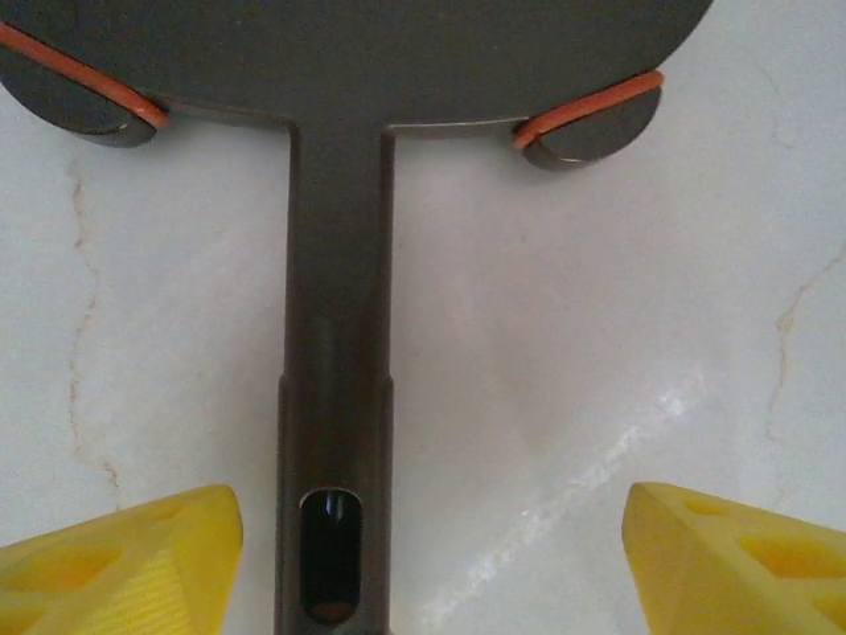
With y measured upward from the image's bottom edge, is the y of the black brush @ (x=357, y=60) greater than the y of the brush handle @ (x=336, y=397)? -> yes
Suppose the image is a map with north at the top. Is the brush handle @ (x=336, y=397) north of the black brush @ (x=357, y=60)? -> no
